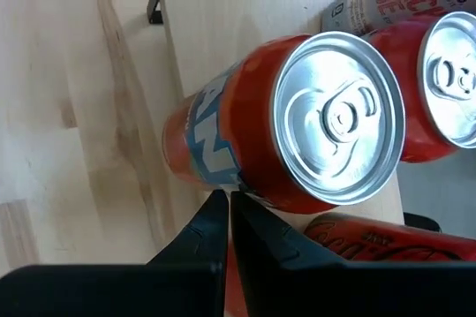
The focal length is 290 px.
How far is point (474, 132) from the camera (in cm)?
11.5
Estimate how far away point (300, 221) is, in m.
0.223
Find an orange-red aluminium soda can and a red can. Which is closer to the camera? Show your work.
Orange-red aluminium soda can: pixel (284, 133), depth: about 8.6 cm
Red can: pixel (434, 49), depth: about 11.0 cm
Depths: 8.6 < 11.0
Closer to the camera: orange-red aluminium soda can
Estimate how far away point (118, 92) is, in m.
0.225
